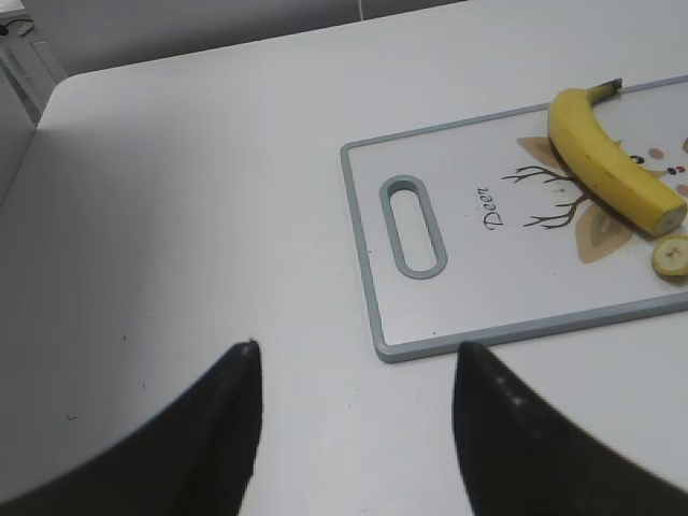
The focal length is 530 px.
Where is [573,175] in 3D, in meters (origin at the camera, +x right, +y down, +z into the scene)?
(0.183, -0.054, 0.430)

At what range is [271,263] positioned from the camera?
41.7 cm

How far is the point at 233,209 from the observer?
1.503 ft

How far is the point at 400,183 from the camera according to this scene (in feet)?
1.481

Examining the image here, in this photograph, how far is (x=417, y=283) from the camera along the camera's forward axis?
0.387m

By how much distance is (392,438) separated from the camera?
32.4 cm

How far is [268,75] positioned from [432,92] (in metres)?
0.181

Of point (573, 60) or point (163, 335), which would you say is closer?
point (163, 335)

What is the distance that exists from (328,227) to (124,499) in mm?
373

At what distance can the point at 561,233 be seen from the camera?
39.8 centimetres

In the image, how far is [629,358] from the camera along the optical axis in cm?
34.0

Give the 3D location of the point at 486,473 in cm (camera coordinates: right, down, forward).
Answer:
(2.5, 4.2, 9.6)

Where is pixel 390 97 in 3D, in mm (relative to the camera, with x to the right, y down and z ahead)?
(43, -146, 531)

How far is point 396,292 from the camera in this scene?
0.384 m

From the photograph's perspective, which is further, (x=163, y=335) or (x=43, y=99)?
(x=43, y=99)

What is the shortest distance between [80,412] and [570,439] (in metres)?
0.358

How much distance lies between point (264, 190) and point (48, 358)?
0.688 feet

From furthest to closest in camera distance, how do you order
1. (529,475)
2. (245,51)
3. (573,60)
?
(245,51) > (573,60) > (529,475)

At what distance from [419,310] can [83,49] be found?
531mm

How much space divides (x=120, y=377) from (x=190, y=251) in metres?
0.112

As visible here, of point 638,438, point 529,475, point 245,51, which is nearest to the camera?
point 529,475

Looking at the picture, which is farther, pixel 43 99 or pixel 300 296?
pixel 43 99

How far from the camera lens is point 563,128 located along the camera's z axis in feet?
1.404
